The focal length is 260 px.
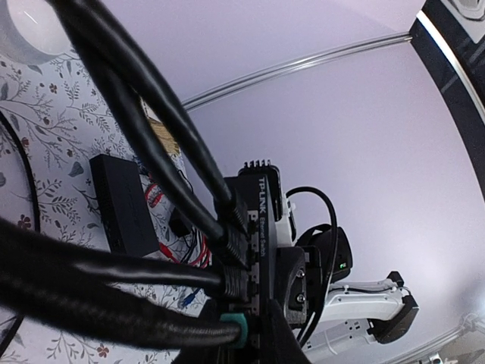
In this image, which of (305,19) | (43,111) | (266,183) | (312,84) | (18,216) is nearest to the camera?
(266,183)

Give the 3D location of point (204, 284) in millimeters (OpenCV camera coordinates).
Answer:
(-11, 32, 72)

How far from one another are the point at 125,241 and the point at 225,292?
0.295 m

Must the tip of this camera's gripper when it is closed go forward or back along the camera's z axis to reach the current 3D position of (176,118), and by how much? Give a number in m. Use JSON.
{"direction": "back", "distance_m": 0.040}

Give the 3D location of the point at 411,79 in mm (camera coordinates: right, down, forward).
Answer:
(613, -356, 742)

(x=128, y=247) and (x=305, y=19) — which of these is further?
(x=305, y=19)

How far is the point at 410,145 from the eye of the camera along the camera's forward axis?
2.329 ft

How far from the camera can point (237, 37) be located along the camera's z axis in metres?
0.631

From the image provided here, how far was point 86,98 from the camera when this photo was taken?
368 millimetres

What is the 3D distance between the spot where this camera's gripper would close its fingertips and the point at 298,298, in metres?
0.113

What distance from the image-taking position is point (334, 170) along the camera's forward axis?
2.448ft

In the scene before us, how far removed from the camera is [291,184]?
2.502ft

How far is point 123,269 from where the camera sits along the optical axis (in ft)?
0.157

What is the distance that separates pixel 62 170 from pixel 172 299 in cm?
29.5

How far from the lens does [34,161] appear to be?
233mm

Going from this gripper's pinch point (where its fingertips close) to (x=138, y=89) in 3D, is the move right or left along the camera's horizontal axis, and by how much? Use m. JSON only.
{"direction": "left", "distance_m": 0.020}

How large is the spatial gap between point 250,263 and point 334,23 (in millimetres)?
802

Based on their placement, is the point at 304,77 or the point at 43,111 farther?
the point at 304,77

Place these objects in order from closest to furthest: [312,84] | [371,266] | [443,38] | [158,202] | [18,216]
[18,216], [158,202], [371,266], [312,84], [443,38]

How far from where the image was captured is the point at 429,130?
702 mm

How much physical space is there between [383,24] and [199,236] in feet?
2.950

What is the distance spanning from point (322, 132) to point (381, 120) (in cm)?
21.1

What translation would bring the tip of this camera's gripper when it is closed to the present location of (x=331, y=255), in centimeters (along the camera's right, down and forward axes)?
(10.0, 3.3, 17.1)

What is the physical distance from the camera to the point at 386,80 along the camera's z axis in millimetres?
761

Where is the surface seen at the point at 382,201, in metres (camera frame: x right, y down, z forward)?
(0.432, 0.069, 0.700)

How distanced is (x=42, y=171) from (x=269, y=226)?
0.276 m

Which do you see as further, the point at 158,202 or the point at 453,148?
the point at 453,148
